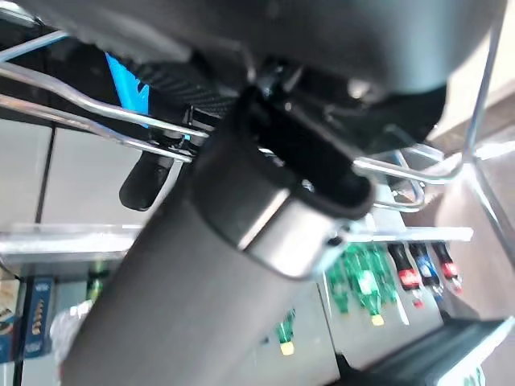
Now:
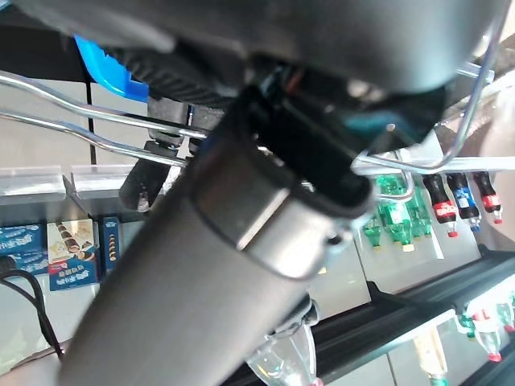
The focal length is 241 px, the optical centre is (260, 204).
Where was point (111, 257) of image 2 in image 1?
[34, 330]
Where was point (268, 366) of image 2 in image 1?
out of view
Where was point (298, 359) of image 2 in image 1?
out of view
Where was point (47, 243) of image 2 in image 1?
out of view
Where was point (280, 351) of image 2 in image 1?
out of view
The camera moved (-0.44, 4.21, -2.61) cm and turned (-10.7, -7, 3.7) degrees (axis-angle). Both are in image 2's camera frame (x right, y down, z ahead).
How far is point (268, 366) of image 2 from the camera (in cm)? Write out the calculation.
Match in image 1: out of view, so can't triangulate
Estimated depth: about 16.9 cm
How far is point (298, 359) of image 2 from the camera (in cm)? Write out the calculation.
Match in image 1: out of view, so can't triangulate
Estimated depth: about 16.6 cm
